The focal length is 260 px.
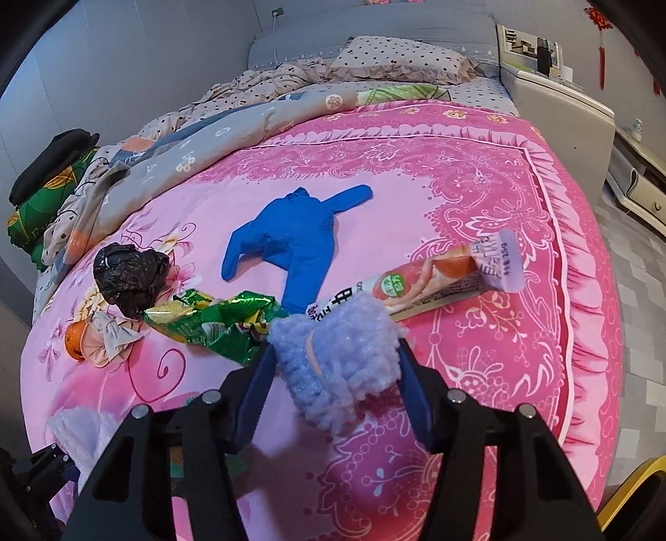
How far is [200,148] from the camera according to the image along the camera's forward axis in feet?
1.59

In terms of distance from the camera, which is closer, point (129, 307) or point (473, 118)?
point (129, 307)

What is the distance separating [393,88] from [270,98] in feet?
2.85

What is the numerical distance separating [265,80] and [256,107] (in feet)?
3.13

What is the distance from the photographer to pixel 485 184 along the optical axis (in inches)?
8.13

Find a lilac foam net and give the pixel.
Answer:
(337, 353)

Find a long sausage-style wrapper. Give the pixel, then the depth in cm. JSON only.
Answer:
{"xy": [437, 283], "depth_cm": 13.0}

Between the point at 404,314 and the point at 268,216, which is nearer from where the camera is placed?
the point at 404,314

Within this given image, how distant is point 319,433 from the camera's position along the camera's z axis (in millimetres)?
117

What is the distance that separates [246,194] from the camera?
0.31 metres

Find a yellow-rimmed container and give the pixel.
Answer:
(633, 491)

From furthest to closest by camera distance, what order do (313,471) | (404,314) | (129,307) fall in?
(129,307) > (404,314) > (313,471)

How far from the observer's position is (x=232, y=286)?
0.21 meters

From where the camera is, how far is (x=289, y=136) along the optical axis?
0.45 meters

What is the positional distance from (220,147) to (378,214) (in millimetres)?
425

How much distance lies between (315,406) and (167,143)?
3.140ft

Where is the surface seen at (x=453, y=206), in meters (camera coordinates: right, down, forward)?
(0.105, -0.067, 0.198)

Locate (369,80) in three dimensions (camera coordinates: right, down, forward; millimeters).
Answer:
(191, -1075, 1029)

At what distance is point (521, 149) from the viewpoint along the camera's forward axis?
24.3 centimetres

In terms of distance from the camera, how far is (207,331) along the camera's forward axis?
0.14 m
